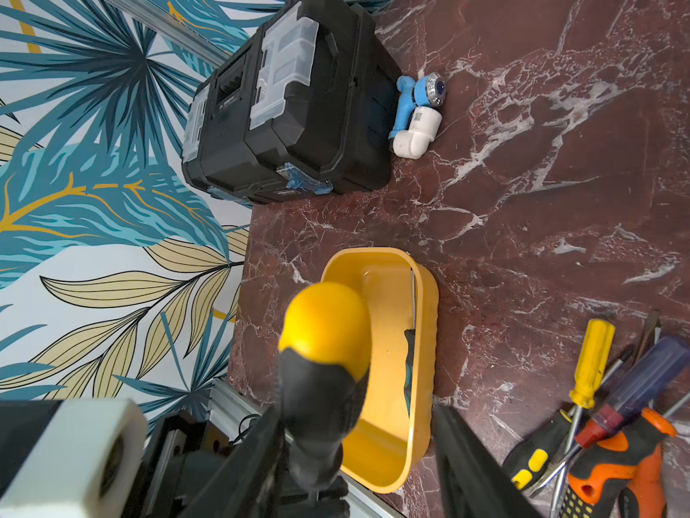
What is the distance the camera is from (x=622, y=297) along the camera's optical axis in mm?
240

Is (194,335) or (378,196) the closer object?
(378,196)

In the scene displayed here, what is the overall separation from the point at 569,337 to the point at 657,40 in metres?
0.26

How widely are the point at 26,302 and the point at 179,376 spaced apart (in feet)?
0.99

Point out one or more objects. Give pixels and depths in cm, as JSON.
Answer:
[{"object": "blue-and-white pipe fitting", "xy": [415, 116], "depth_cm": 37.4}]

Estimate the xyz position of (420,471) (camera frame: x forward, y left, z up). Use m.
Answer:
(0.342, -0.090, -0.233)

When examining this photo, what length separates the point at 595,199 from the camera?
26.0 centimetres

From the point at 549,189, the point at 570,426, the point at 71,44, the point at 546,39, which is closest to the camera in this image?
the point at 570,426

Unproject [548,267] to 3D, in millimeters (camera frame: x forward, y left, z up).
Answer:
(280, -203, -8)

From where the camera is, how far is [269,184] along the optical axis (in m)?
0.46

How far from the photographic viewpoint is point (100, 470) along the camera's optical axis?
9.1 centimetres

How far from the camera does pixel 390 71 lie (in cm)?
41.9

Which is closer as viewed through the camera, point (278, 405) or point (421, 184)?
point (278, 405)

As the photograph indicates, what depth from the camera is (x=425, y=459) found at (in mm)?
340

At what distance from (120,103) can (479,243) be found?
0.72 metres

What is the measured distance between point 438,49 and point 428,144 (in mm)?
142

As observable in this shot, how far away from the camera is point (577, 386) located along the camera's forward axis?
9.41 inches

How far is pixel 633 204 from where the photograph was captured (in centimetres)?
24.1
